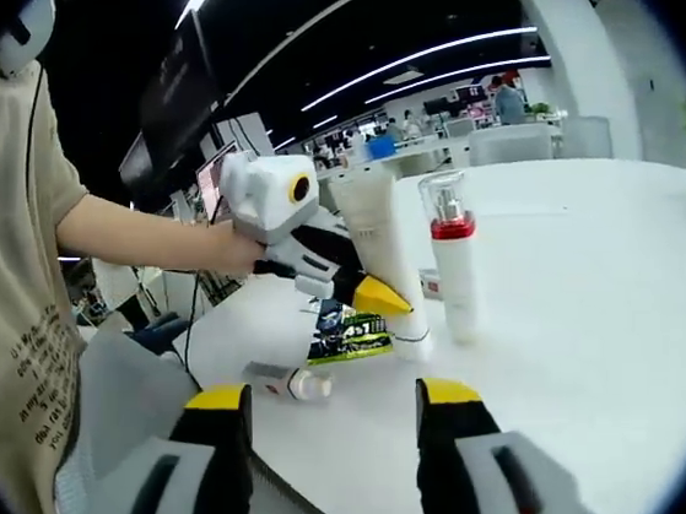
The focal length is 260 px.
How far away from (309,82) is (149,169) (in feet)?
13.504

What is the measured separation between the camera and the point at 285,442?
0.196 metres

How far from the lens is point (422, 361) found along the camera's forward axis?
0.237 meters

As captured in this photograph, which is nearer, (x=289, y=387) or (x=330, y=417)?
(x=330, y=417)

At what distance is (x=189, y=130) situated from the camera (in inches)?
21.41

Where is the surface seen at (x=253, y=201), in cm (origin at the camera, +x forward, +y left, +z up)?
(20.0, 7.3, 4.6)

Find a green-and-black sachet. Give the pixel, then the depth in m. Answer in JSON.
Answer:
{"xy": [350, 336], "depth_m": 0.312}

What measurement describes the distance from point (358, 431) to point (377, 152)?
3.045 m

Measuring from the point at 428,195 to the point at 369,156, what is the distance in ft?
9.659

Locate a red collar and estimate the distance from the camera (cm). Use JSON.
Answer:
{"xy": [453, 227], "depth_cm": 19.2}

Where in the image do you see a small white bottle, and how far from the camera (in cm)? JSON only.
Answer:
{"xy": [287, 382], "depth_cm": 24.0}

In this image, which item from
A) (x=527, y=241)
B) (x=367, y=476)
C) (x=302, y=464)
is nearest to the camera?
(x=367, y=476)

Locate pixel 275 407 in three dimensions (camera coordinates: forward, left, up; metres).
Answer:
(0.243, 0.074, -0.167)

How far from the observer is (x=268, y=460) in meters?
0.178

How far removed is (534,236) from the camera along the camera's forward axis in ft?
1.149

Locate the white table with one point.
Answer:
(582, 307)

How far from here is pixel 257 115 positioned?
14.075 ft

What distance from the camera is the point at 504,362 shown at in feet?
0.628

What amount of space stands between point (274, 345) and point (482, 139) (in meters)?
1.301

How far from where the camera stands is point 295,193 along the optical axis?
206 mm

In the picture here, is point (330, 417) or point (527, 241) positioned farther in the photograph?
point (527, 241)
